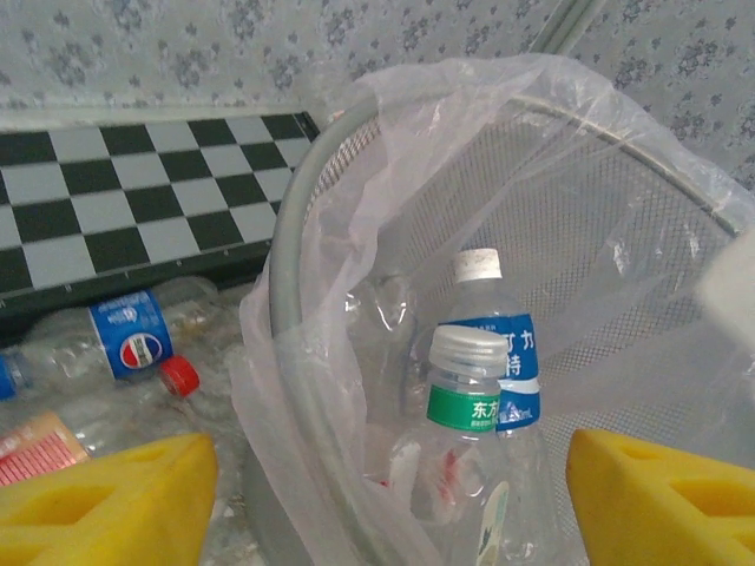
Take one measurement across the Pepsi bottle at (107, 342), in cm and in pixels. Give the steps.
Real size ≈ 5.5 cm
Endpoints: (97, 304), (118, 379)
Size in pixels = √((118 - 97)² + (379 - 304)²) = 78 px
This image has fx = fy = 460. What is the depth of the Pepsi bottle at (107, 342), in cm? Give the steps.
Distance from the camera = focal length × real size / size in pixels = 460 × 5.5 / 78 = 32.4 cm
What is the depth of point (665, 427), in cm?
27.2
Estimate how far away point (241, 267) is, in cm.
41.1
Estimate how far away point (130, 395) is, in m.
0.344
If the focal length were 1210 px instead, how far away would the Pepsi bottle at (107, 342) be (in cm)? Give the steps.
Distance from the camera = focal length × real size / size in pixels = 1210 × 5.5 / 78 = 85.3 cm
